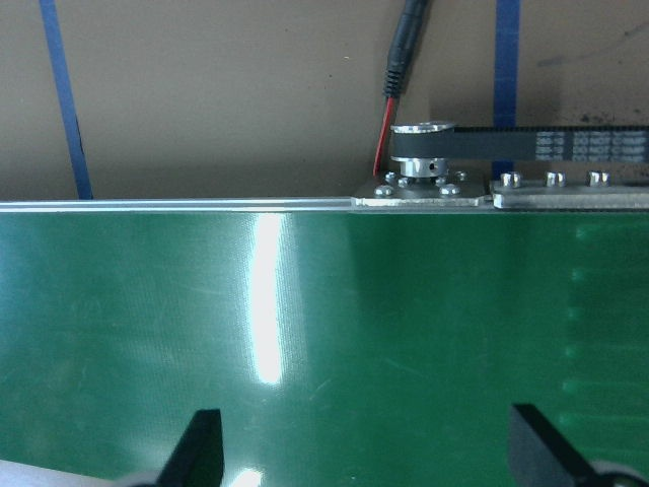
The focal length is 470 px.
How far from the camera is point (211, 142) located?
0.853 feet

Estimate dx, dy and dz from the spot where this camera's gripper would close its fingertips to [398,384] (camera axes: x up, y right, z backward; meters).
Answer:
(0.000, 0.017, -0.035)

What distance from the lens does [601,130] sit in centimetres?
15.9

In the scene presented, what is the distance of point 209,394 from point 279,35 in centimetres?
17.9

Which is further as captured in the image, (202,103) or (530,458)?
(202,103)

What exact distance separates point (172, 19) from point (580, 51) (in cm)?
20.0

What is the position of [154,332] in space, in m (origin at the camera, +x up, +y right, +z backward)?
(-0.043, -0.082, -0.219)

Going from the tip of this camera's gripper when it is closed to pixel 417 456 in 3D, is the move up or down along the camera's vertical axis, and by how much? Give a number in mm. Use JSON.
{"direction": "down", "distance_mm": 33}

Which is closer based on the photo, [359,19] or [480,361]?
[480,361]

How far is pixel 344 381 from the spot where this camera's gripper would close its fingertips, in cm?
4.1

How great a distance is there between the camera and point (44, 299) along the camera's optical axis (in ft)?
0.76

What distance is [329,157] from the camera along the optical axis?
0.808ft

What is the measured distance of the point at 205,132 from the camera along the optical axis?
0.26 meters

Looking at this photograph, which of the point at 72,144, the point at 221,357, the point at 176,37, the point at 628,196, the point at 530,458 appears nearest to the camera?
the point at 530,458

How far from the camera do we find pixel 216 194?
26.9 centimetres

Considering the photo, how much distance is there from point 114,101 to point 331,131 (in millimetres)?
129

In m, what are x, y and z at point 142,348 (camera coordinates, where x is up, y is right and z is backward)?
(-0.052, -0.090, -0.223)

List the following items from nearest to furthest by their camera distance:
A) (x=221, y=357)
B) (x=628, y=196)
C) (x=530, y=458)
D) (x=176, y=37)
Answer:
(x=530, y=458), (x=628, y=196), (x=221, y=357), (x=176, y=37)

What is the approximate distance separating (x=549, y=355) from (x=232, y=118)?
0.19 meters

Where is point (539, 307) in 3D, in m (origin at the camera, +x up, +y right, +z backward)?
(-0.025, 0.077, -0.171)

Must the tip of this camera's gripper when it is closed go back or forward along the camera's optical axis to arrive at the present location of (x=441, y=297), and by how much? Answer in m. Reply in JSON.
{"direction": "forward", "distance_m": 0.020}

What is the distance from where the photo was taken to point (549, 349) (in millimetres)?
175

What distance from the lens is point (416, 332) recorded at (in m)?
0.19

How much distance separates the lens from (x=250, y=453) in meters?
0.22

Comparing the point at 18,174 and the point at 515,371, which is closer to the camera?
the point at 515,371

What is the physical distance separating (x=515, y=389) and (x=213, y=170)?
0.19m

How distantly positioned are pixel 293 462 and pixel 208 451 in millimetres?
103
